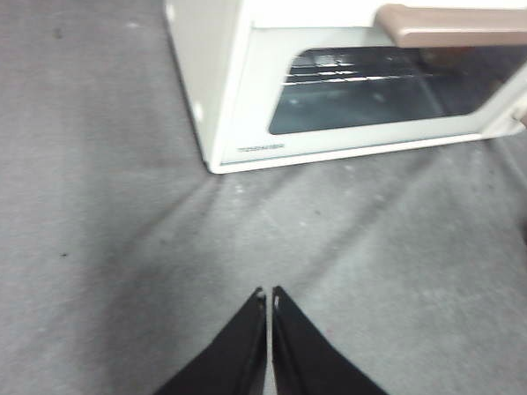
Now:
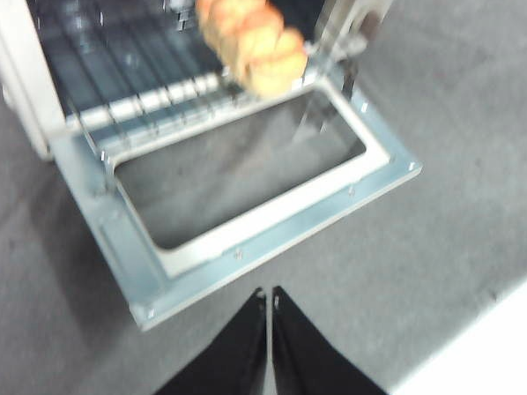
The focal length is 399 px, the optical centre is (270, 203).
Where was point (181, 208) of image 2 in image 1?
[314, 248]
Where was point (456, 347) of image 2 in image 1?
out of view
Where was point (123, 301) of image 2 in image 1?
hidden
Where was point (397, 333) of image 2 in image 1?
out of view
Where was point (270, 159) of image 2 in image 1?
[404, 221]
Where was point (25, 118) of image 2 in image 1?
[217, 134]
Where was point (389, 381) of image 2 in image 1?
out of view
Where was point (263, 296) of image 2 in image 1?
on the gripper
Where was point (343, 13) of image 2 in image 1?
[513, 98]
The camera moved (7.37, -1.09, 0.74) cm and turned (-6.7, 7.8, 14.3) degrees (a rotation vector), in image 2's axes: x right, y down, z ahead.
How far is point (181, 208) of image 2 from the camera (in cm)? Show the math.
In image 1: (314, 248)
Lens distortion: small
Corrected for the turn = (314, 248) rotated by (6.7, -7.8, -14.3) degrees = (264, 196)
Parallax in x = 264 - 181 = 83 px
Pixels from centre = 264 - 270 = -6 px
Depth = (focal length * move right - pixels from centre * move ahead) / parallax = (399 * 7.37 - (-6) * 0.74) / 83 = (2940.63 - (-4.44)) / 83 = 2945.07 / 83 = 35.5 cm
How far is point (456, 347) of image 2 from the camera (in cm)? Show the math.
In image 1: out of view, so can't triangulate
Depth ~ 36.0 cm
